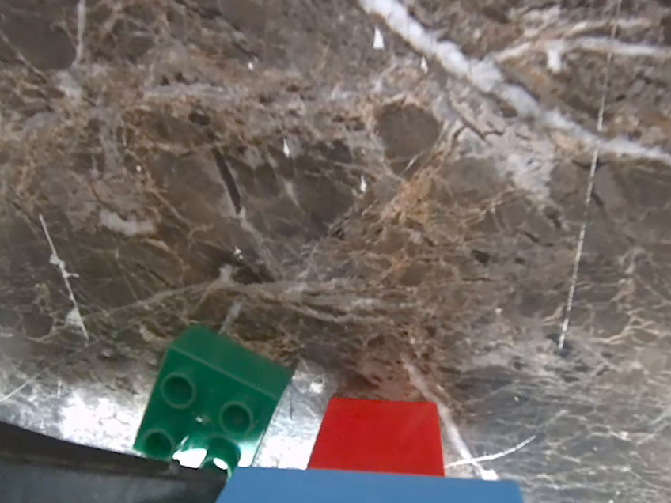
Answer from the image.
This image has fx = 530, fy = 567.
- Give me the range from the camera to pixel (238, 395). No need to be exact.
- around 0.14 m
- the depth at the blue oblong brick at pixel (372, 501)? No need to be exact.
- around 0.10 m
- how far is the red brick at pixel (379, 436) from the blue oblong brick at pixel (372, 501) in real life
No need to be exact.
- around 0.03 m
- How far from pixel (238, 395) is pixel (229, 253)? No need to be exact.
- around 0.04 m
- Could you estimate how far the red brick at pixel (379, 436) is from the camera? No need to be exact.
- around 0.14 m
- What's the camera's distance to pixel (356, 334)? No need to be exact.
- around 0.15 m
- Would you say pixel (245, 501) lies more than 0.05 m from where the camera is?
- yep
